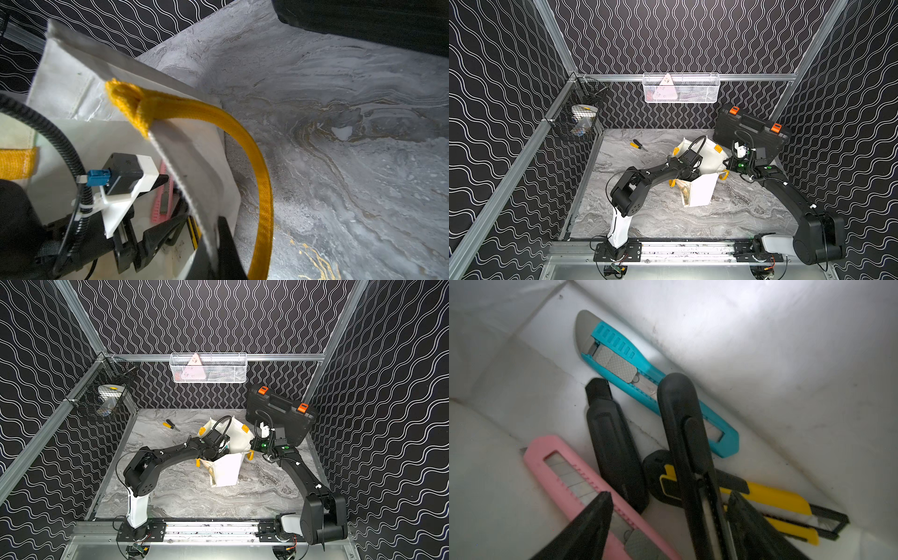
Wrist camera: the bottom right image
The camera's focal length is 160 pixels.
**am i left of the teal knife at column 619, row 352
(Y/N)**
N.

**How far does the hand have to reach forward to get level with the yellow knife at column 777, row 497? Answer in a sentence.**
Along where the gripper points, the separation between its tips and the yellow knife at column 777, row 497 is 1.9cm.

**in gripper-cam coordinates, is the teal knife at column 619, row 352 an up move or a down move? Answer in a sentence.**
To be aimed dead at the teal knife at column 619, row 352, I should move in my camera view up.

**In the left-right direction, how far is the yellow knife at column 777, row 497 from the fingers? Answer in a sentence.**
The side-to-side move that centers the gripper on the yellow knife at column 777, row 497 is 8.3cm right.

**Quick check: fingertips to the teal knife at column 619, row 352, along the approach axis, how far? Answer in a sentence.**
Counting only the direction the gripper points, the teal knife at column 619, row 352 is ahead of the jaw tips by 7.4cm.

